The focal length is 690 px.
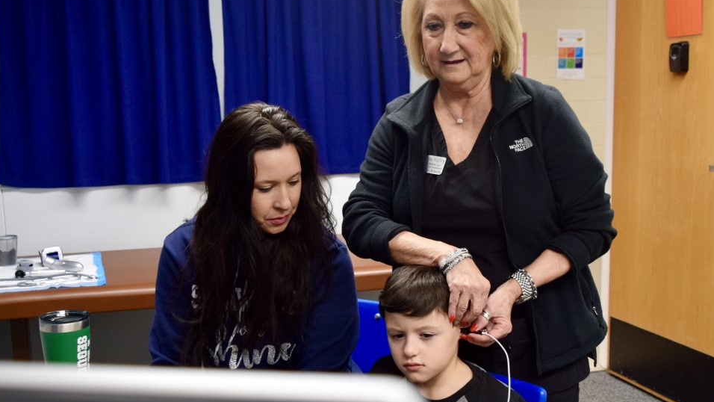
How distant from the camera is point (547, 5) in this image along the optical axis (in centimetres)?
338

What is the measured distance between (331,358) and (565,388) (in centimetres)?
53

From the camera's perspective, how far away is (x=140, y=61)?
10.3 feet

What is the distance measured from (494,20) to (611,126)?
232 cm

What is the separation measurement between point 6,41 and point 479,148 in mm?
2383

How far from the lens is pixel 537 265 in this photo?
1.41m

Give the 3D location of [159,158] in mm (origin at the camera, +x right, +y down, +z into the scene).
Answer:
(-901, -192, 3174)

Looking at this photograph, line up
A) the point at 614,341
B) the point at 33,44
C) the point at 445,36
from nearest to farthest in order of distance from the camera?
the point at 445,36 → the point at 33,44 → the point at 614,341

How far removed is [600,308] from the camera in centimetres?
153

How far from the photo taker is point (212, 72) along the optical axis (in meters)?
3.25

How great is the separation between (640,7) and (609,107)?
50 cm

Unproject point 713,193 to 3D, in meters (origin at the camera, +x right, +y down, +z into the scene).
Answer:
(1.46, -0.03, 2.83)

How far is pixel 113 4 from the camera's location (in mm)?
3061

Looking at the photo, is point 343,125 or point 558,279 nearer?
point 558,279

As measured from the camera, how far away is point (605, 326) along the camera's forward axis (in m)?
1.52

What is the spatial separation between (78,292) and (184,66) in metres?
1.23

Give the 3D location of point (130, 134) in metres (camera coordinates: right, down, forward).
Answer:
(-1.01, -0.30, 3.11)

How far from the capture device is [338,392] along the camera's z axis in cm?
34

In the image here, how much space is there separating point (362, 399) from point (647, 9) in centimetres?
329

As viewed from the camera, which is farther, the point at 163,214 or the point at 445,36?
the point at 163,214

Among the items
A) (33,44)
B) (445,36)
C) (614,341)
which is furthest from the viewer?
(614,341)

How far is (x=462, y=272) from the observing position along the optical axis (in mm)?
1390

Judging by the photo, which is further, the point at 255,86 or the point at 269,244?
the point at 255,86
